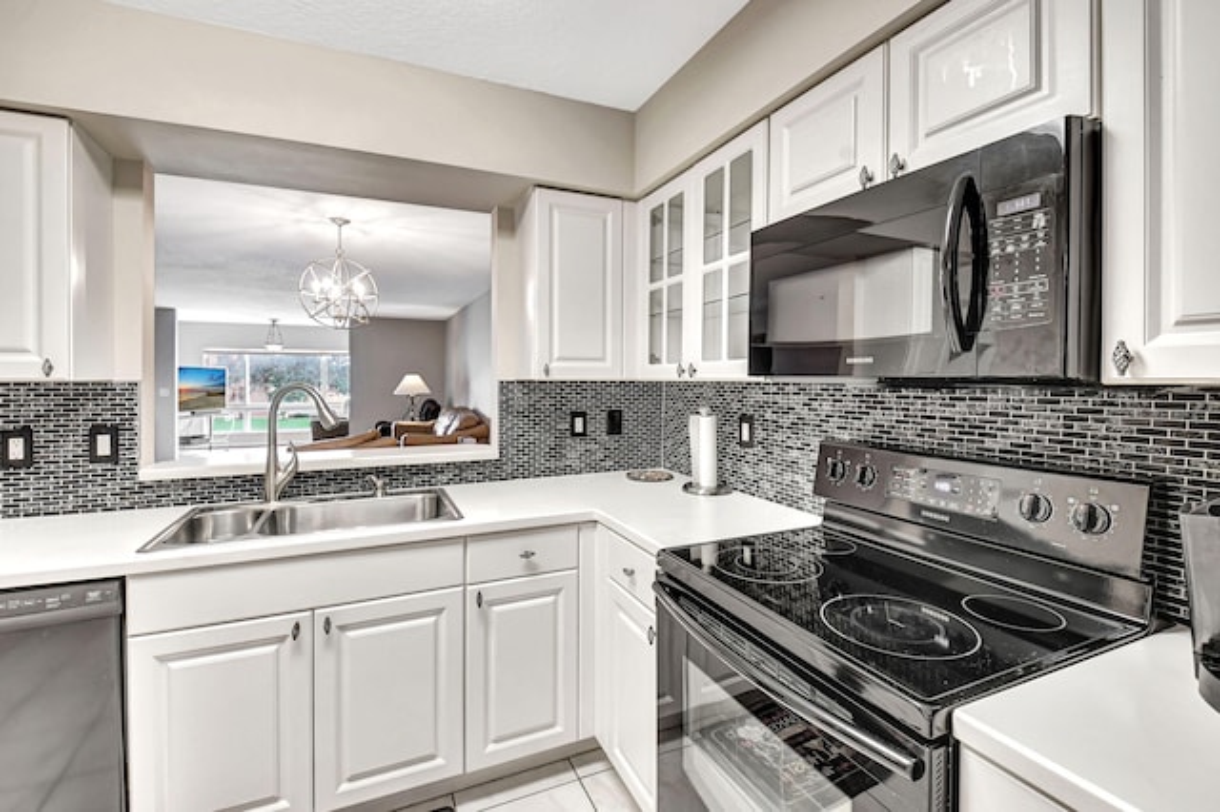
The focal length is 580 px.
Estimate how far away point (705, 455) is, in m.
2.090
